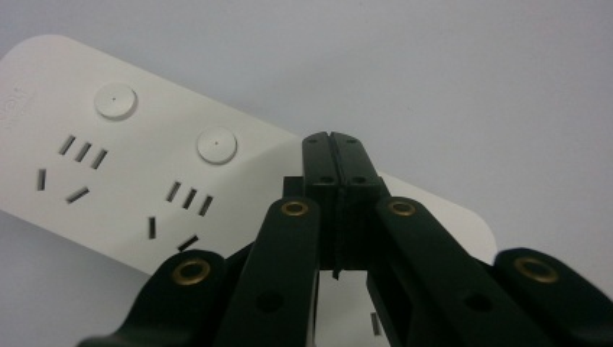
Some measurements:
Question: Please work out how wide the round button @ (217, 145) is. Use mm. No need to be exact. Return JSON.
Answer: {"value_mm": 15}

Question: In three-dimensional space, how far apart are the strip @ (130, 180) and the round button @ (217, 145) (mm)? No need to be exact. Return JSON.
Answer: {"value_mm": 33}

